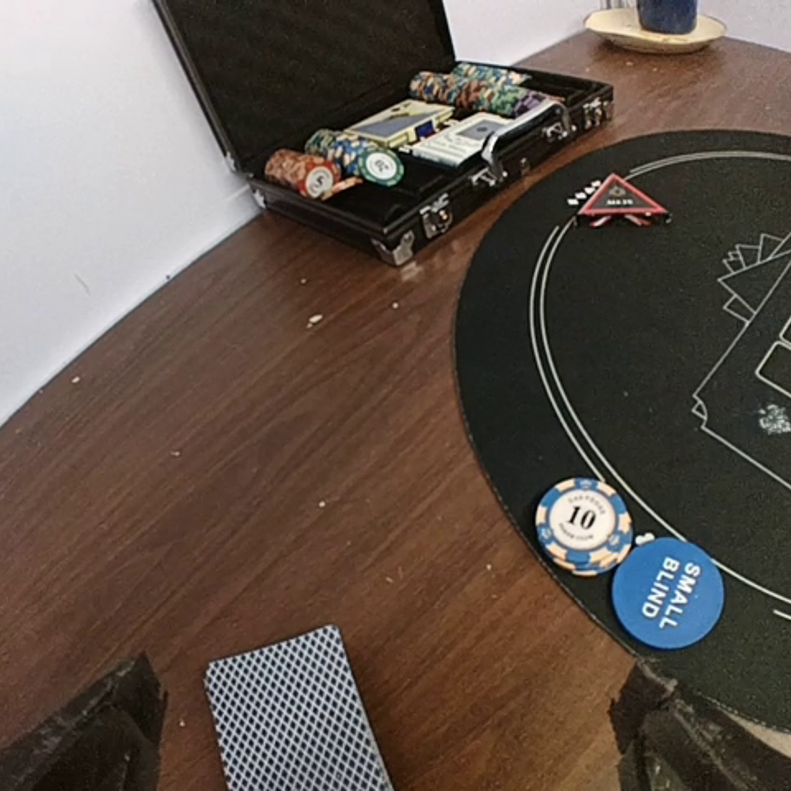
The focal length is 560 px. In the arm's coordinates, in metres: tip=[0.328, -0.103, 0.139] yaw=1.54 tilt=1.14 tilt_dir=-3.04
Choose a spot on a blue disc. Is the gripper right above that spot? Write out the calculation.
Blue disc: pixel (669, 597)
Spot straight below the gripper: (474, 751)
Offset right in the image ≈ 0.086 m
Offset up in the image ≈ 0.050 m
Image right, in the arm's axes = (cos(yaw), sin(yaw)) = (cos(1.54), sin(1.54)) = (0.031, 1.000)
Image up, in the arm's axes = (-sin(yaw), cos(yaw)) = (-1.000, 0.031)
Move = offset right × image right + offset up × image up = 0.086 × (0.031, 1.000) + 0.050 × (-1.000, 0.031) = (-0.047, 0.088) m
New position = tip + move = (0.328, -0.103) + (-0.047, 0.088) = (0.281, -0.015) m
Distance to move = √((-0.047)² + 0.088²) = 0.100 m
Lined up (within 0.02 m)? 0.100 ≥ 0.02, so no
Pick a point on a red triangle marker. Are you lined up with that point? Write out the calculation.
Red triangle marker: pixel (618, 198)
Spot straight below the gripper: (474, 751)
Offset right in the image ≈ 0.140 m
Offset up in the image ≈ 0.321 m
Image right, in the arm's axes = (cos(yaw), sin(yaw)) = (cos(1.54), sin(1.54)) = (0.031, 1.000)
Image up, in the arm's axes = (-sin(yaw), cos(yaw)) = (-1.000, 0.031)
Move = offset right × image right + offset up × image up = 0.140 × (0.031, 1.000) + 0.321 × (-1.000, 0.031) = (-0.317, 0.150) m
New position = tip + move = (0.328, -0.103) + (-0.317, 0.150) = (0.011, 0.047) m
Distance to move = √((-0.317)² + 0.150²) = 0.351 m
Lined up (within 0.02 m)? 0.351 ≥ 0.02, so no
